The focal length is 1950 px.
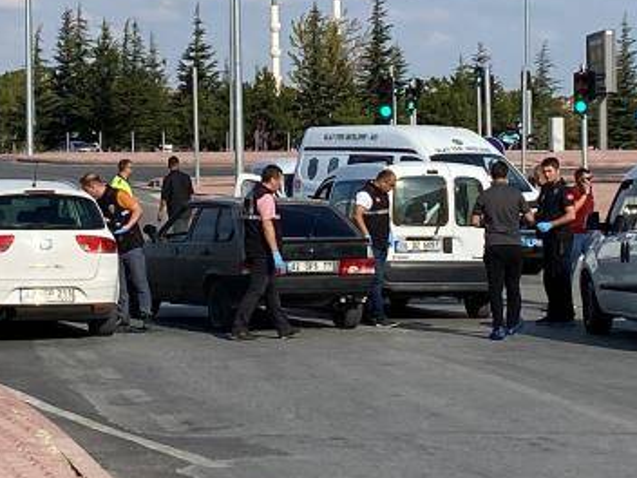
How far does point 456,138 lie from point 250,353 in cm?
1662

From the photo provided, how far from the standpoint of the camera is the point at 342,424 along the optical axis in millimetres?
13070

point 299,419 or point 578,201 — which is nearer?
point 299,419

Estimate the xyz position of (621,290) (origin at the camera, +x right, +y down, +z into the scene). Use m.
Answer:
(2.97, 0.51, 19.11)

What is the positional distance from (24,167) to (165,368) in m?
57.4

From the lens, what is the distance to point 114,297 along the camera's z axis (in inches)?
763

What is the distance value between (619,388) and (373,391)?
1941 millimetres

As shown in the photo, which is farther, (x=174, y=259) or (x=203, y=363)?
(x=174, y=259)

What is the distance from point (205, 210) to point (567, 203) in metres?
3.92

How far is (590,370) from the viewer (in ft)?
54.5

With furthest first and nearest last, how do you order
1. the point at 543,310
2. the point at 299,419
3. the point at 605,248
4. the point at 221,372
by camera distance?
1. the point at 543,310
2. the point at 605,248
3. the point at 221,372
4. the point at 299,419

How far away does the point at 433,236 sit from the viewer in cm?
2187

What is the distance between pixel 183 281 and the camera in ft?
69.7

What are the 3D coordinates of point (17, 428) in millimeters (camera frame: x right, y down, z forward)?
(-1832, 1149, 11902)

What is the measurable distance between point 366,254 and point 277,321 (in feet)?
4.38

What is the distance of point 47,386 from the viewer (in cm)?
1561

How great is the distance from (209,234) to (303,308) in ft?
4.25

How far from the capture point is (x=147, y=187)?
6123cm

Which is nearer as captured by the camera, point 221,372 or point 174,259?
point 221,372

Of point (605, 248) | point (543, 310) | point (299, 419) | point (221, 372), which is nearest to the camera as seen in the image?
point (299, 419)

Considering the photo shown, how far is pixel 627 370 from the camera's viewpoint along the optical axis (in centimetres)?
1660

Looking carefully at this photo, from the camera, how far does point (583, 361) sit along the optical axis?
1740 centimetres

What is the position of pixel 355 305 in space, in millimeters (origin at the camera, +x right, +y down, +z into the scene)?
(397, 705, 20831)
